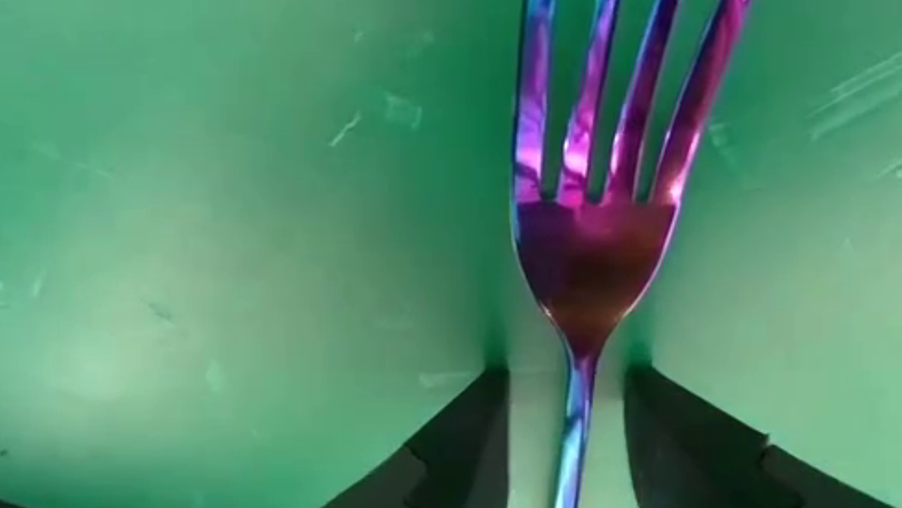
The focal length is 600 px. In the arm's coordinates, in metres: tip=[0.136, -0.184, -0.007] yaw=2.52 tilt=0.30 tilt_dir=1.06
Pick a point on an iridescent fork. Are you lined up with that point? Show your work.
Iridescent fork: pixel (595, 234)
Spot straight below the gripper: (564, 400)
Gap right in the image ≈ 0.003 m
Gap up in the image ≈ 0.033 m
Image right, in the arm's axes = (cos(yaw), sin(yaw)) = (cos(2.52), sin(2.52)) = (-0.813, 0.582)
Image up, in the arm's axes = (-sin(yaw), cos(yaw)) = (-0.582, -0.813)
Move = gap right × image right + gap up × image up = 0.003 × (-0.813, 0.582) + 0.033 × (-0.582, -0.813) = (-0.022, -0.025) m
Goal = tip + move = (0.136, -0.184) + (-0.022, -0.025) = (0.114, -0.209) m
Length of the move = √((-0.022)² + (-0.025)²) = 0.033 m
Lined up (within 0.02 m)? 0.033 ≥ 0.02, so no
